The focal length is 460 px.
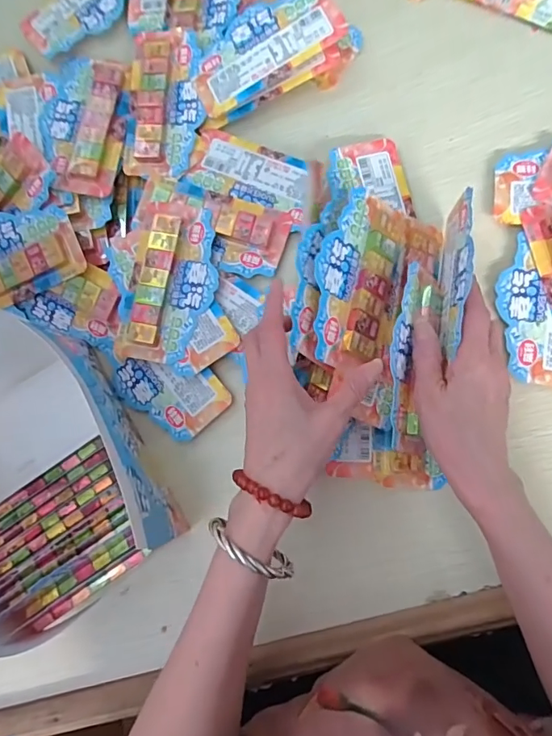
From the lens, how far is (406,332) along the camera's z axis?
348 millimetres

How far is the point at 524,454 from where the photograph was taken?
14.75 inches

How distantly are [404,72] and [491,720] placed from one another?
499 mm

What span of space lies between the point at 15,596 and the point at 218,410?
0.213 meters

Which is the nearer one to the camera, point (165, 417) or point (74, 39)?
point (165, 417)

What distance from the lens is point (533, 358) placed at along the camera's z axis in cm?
37.9

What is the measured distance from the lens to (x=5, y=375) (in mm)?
477

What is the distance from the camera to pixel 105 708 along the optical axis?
1.273 feet

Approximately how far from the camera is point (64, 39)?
475mm

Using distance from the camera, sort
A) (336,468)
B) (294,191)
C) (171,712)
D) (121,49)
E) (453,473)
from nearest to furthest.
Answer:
(171,712)
(453,473)
(336,468)
(294,191)
(121,49)

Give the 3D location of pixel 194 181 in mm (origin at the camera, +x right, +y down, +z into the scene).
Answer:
(-77, -176, 437)

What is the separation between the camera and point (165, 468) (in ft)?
1.354

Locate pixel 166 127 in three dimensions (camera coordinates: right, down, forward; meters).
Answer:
(-0.104, -0.229, 0.440)

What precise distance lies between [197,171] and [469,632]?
45.9cm

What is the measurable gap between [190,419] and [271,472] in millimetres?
144

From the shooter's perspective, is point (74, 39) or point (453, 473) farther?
point (74, 39)

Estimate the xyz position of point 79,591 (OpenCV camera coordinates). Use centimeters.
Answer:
(-15.7, 17.8, 36.8)

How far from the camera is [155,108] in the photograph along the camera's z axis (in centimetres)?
43.9

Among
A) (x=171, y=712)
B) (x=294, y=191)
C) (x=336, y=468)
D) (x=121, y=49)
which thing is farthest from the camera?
(x=121, y=49)

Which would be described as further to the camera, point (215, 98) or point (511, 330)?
point (215, 98)

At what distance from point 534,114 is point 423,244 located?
6.59 inches

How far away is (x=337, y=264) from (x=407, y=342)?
79 millimetres

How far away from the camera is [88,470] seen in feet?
1.248
